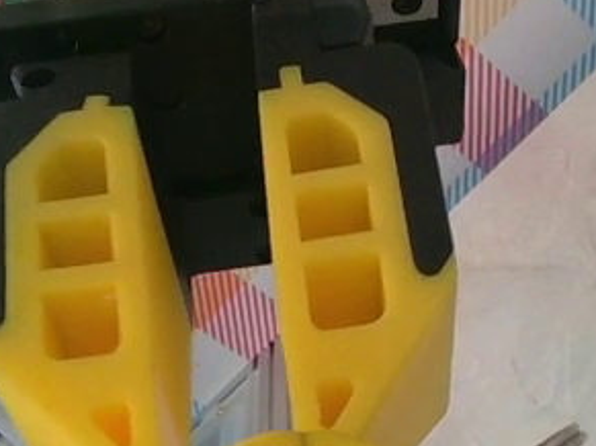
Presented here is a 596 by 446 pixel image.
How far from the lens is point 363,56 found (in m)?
0.13

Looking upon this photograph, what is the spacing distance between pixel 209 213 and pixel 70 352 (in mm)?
53

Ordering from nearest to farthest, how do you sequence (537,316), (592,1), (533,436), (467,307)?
1. (533,436)
2. (537,316)
3. (467,307)
4. (592,1)

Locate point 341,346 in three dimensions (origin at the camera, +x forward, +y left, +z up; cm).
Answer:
(10.9, -0.6, -1.6)

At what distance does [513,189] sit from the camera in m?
0.71

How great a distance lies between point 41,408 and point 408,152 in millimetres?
63

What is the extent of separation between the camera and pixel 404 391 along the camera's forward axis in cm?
11.1

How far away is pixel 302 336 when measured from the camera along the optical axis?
4.33 inches

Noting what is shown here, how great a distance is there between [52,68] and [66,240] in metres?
0.04

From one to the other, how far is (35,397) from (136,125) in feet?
0.16

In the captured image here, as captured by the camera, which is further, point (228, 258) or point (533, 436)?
point (533, 436)

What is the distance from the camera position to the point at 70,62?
0.14 m

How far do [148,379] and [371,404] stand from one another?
3.0 cm

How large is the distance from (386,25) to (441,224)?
0.06m

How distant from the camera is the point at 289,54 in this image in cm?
13.2

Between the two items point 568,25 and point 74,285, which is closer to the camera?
point 74,285

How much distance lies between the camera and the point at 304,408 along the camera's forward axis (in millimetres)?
106

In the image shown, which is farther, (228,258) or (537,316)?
(537,316)

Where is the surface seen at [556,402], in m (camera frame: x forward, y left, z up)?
(0.526, -0.166, -0.115)

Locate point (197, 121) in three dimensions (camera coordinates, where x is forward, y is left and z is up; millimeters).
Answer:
(154, 19, 20)

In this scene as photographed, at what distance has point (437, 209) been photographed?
0.12 meters

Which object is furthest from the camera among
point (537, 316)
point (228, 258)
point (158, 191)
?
point (537, 316)

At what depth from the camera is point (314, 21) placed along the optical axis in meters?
0.14
